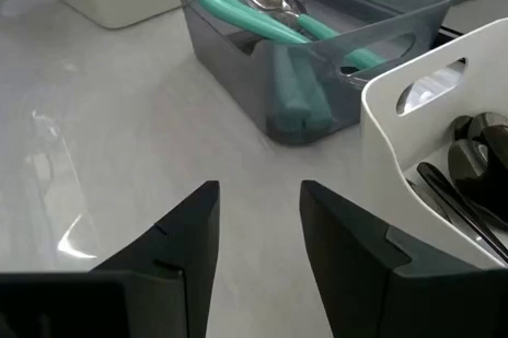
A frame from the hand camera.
Query: How far apart sideways are the gripper tips and the dark spoon located at (483, 184), and in what direction? In cm, please.
Result: right 12.1
Query: How far in front of the tool tip does the dark spoon located at (483, 184) sit along the gripper's axis, ignoring sideways offset? In cm, please. Leave out the unit.
Result: 7.3
